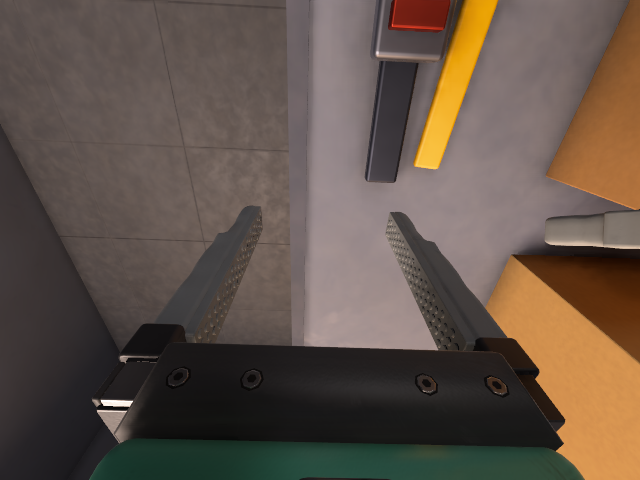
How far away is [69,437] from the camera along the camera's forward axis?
135.5 centimetres

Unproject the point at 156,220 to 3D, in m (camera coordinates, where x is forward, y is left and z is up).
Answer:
(1.220, 0.774, 0.092)

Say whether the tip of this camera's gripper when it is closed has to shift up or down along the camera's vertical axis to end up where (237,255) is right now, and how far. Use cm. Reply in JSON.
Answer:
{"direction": "down", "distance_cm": 2.0}

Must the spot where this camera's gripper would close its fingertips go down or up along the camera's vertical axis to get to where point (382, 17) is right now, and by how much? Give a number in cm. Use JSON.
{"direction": "up", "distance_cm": 16.0}

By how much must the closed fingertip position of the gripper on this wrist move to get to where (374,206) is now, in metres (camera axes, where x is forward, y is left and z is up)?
(0.160, -0.066, 0.030)

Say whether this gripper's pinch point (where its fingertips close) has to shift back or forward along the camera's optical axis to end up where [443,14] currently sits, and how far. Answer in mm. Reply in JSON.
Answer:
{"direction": "forward", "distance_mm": 24}

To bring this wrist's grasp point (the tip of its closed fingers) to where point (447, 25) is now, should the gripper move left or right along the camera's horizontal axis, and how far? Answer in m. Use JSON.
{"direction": "right", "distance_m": 0.097}

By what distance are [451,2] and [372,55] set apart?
0.064 m

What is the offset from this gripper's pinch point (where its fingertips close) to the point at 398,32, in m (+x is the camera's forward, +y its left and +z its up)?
(0.037, -0.059, 0.152)

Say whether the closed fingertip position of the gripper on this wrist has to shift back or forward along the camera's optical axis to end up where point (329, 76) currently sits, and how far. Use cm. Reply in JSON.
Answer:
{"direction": "forward", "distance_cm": 9.1}

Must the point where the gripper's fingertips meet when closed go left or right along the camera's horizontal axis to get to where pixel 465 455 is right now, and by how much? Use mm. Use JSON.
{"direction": "right", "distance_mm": 22}

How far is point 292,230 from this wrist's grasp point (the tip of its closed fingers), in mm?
176

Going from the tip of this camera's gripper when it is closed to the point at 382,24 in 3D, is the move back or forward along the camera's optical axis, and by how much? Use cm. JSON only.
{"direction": "forward", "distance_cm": 3.4}

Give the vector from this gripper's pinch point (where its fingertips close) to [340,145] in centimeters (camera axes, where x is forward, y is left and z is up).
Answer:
(12.4, -2.0, 9.4)

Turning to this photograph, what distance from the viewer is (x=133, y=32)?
2.860 feet

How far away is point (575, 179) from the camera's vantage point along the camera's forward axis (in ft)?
0.891

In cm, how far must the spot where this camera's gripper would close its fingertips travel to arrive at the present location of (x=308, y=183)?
15.7

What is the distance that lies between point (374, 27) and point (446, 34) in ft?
0.188

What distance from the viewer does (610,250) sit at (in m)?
0.362

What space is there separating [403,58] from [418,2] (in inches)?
1.37
